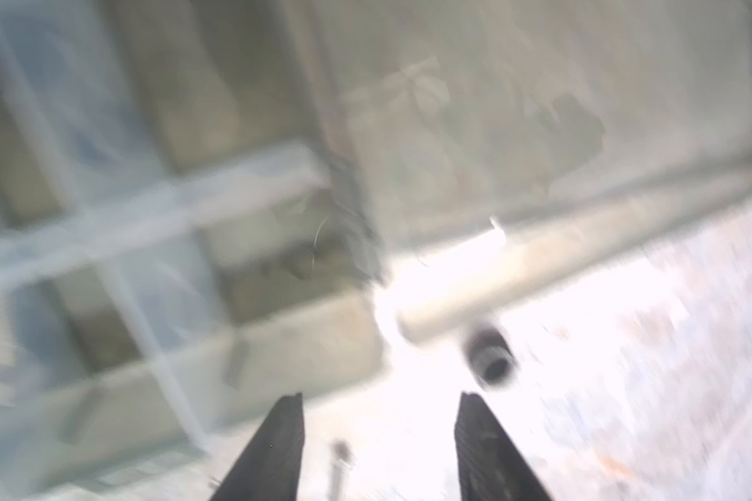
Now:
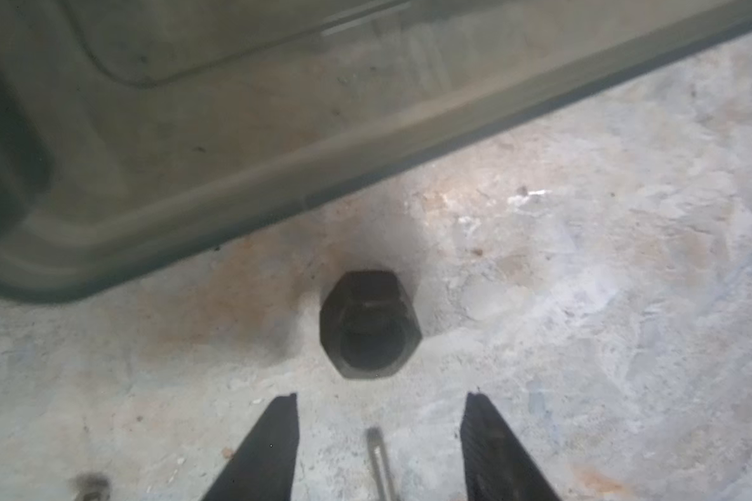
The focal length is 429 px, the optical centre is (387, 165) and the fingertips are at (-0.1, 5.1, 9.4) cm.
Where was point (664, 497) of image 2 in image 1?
[655, 480]
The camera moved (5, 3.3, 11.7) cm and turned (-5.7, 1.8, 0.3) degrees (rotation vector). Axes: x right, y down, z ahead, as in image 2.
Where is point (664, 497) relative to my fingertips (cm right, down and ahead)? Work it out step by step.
In image 1: (655, 480)
Lens distortion: small, but non-square pixels can throw off triangulation
Estimated depth ≈ 15.4 cm
Right of the camera ≈ 10.1 cm
Down from the camera ≈ 11.2 cm
Offset = (right, down, depth) - fingertips = (10.1, 11.2, 15.4) - (-0.1, 5.1, 9.4) = (10.2, 6.1, 6.0) cm
Between the fingers? no
